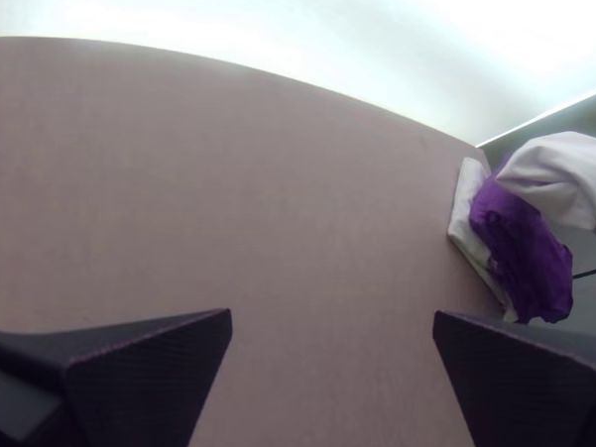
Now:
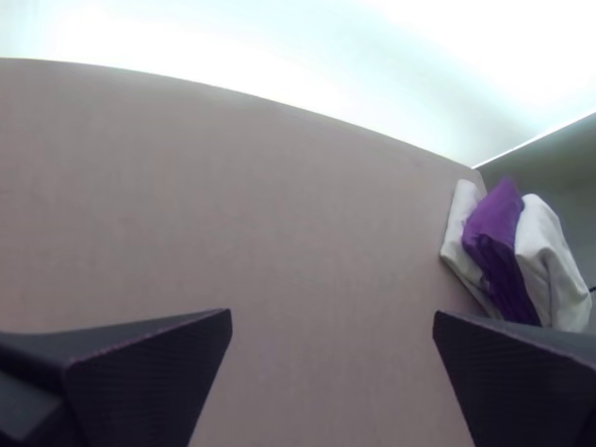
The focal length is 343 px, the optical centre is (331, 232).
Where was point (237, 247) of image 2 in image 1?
[239, 226]
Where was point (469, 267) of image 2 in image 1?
[477, 246]
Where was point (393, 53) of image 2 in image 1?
[396, 27]
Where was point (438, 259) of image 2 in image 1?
[446, 237]
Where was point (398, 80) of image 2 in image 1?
[401, 56]
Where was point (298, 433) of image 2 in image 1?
[307, 422]
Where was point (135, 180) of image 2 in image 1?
[129, 158]
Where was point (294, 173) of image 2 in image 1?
[297, 149]
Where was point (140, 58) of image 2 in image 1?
[134, 36]
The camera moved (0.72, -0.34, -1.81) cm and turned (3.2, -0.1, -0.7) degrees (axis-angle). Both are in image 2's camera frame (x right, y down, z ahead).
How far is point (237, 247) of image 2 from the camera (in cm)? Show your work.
Same point in image 1: (239, 226)
Lens distortion: small
Without the rotation = (239, 226) rotated by (-3.2, 0.1, 0.7) degrees = (240, 244)
Parallax in x = 240 − 237 = 3 px, too small to triangulate
Estimated depth ≈ 31.3 cm
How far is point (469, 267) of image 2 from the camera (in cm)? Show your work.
Same point in image 1: (477, 246)
Lens distortion: too large to triangulate
Estimated depth ≈ 54.6 cm
